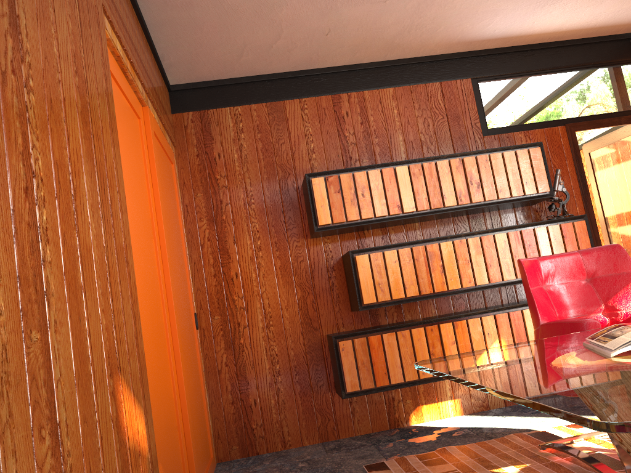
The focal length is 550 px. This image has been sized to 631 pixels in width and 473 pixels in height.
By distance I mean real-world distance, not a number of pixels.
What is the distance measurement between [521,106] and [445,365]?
298 cm

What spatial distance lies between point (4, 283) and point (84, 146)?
696 millimetres

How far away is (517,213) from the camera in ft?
13.0

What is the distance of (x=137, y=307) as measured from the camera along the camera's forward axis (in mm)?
1867

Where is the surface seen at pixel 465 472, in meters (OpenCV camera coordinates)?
(0.71, 1.12, 2.59)

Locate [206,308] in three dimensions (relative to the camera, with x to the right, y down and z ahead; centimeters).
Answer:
(-73, 48, 366)

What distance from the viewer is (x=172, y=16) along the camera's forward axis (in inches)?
118

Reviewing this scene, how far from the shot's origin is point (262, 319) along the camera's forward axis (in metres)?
3.69

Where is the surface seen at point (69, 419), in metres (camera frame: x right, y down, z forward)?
(-0.50, 0.37, 1.11)

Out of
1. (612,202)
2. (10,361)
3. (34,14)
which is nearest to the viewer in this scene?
(10,361)

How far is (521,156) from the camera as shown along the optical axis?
3.70m

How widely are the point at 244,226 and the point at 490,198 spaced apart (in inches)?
65.8

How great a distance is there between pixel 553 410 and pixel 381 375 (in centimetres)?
246

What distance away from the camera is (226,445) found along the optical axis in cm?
355

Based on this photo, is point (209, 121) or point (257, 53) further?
point (209, 121)

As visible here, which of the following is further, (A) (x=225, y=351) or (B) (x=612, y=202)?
(B) (x=612, y=202)

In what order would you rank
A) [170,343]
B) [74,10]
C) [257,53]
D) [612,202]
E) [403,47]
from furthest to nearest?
[612,202] → [403,47] → [257,53] → [170,343] → [74,10]

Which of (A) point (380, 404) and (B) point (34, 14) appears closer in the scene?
(B) point (34, 14)

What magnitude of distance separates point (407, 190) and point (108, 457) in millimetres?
2653

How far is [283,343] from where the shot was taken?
3679mm

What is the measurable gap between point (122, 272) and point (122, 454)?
55cm

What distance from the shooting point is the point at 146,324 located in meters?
2.25

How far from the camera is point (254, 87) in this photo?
12.8ft
